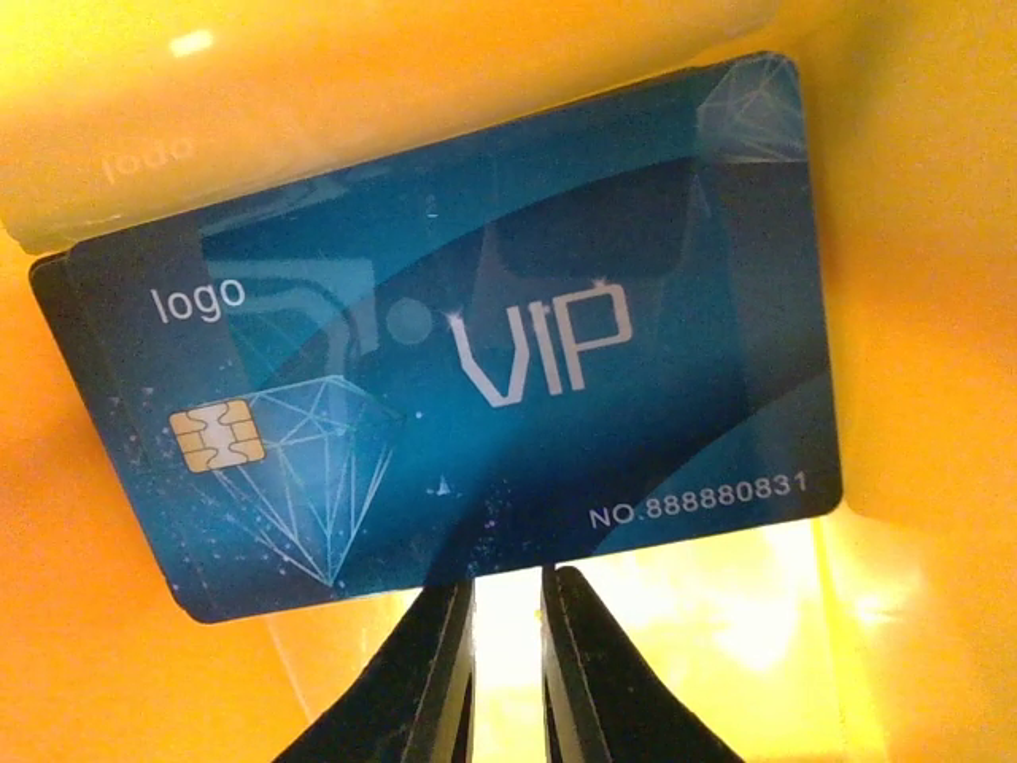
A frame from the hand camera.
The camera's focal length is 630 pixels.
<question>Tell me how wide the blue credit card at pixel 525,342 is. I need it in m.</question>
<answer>0.052 meters</answer>
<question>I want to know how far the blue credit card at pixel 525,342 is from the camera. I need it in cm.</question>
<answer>7.2 centimeters</answer>
